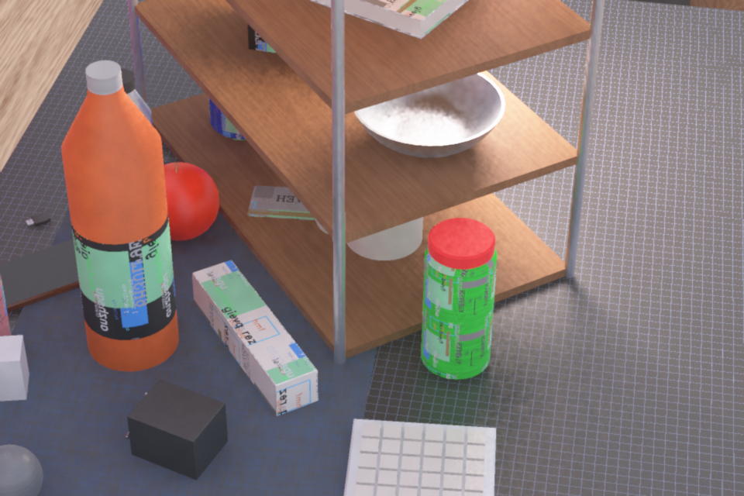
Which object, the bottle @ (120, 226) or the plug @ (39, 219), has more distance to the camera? The plug.
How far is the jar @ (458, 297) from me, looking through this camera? 1.48 metres.
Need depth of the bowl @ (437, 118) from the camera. 1.61 metres.
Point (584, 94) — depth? 1.53 metres.
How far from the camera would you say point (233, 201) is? 1.75 metres.
